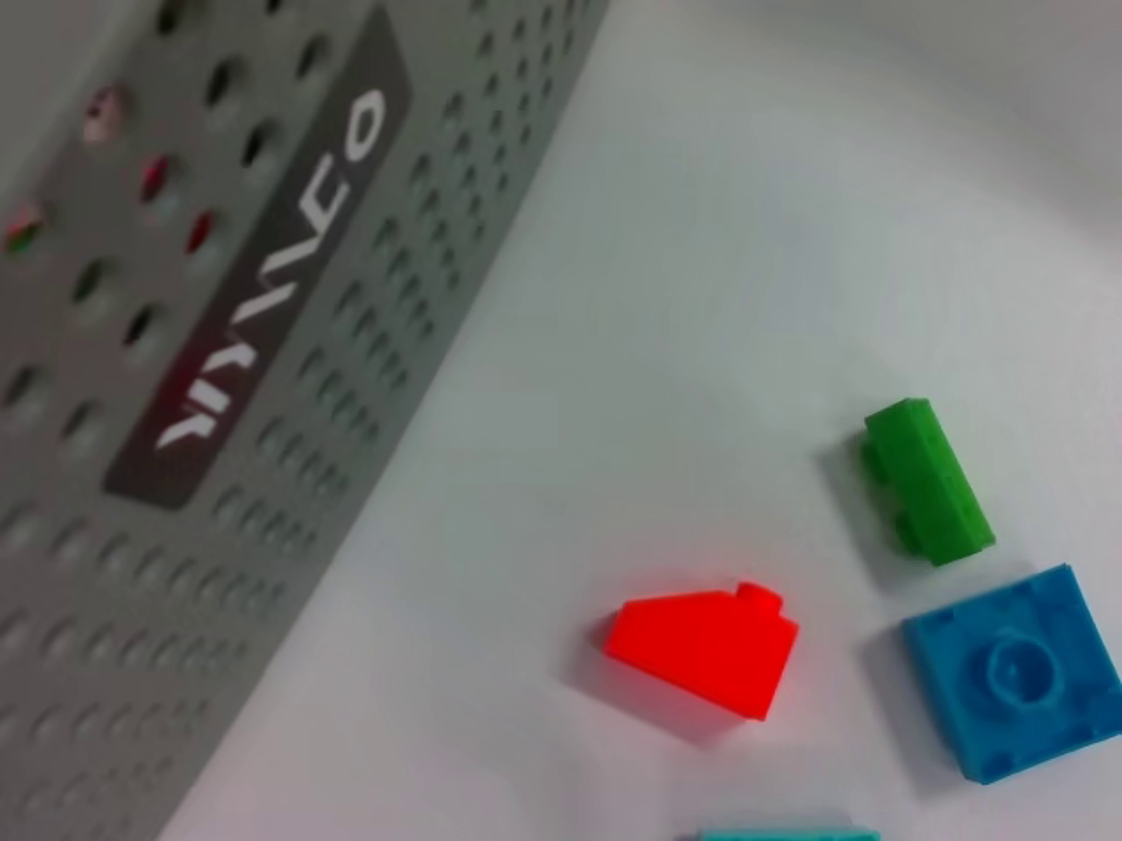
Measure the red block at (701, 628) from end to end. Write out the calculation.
Actual size ≈ 2.9 cm
Endpoints: (641, 601), (785, 666)
Apparent size = √((785 - 641)² + (666 - 601)²) = 158 px
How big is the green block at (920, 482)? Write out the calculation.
Actual size ≈ 3.1 cm
Endpoints: (885, 408), (958, 560)
Apparent size = √((958 - 885)² + (560 - 408)²) = 169 px
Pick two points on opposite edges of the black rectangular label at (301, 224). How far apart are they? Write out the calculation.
Actual size ≈ 5.8 cm
Endpoints: (142, 500), (400, 53)
Apparent size = √((400 - 142)² + (500 - 53)²) = 516 px
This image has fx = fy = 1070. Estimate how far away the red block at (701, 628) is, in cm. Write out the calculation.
Depth = focal length · actual size / apparent size = 1070 · 2.9 / 158 = 19.6 cm
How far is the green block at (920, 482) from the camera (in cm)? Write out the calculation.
Depth = focal length · actual size / apparent size = 1070 · 3.1 / 169 = 19.6 cm
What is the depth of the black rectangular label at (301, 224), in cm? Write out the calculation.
Depth = focal length · actual size / apparent size = 1070 · 5.8 / 516 = 12.0 cm
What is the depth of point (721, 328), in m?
0.226
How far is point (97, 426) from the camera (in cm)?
9.9
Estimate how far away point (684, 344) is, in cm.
22.5
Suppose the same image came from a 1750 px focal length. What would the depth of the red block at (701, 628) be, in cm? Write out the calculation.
Depth = focal length · actual size / apparent size = 1750 · 2.9 / 158 = 32.1 cm
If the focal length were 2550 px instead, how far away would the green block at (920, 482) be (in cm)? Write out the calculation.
Depth = focal length · actual size / apparent size = 2550 · 3.1 / 169 = 46.8 cm
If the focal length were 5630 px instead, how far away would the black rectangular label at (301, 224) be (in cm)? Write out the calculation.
Depth = focal length · actual size / apparent size = 5630 · 5.8 / 516 = 63.3 cm
